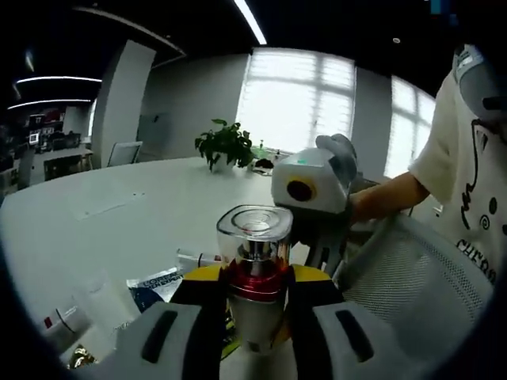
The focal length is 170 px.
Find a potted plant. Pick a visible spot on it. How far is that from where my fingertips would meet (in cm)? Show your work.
Where the fingertips would meet: pixel (253, 253), depth ≈ 12.4 cm
Potted plant: pixel (226, 146), depth ≈ 91.5 cm
Forward = object depth - fingertip depth = 91.5 - 12.4 = 79.1 cm
Right of the fingertips ≈ -17.3 cm
Down from the fingertips ≈ -29.0 cm
Straight-line distance = √(forward² + right² + down²) = √(79.1² + (-17.3)² + (-29.0)²) = 86.0 cm
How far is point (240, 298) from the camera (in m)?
0.083
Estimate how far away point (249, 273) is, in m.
0.083
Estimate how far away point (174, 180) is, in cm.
68.9
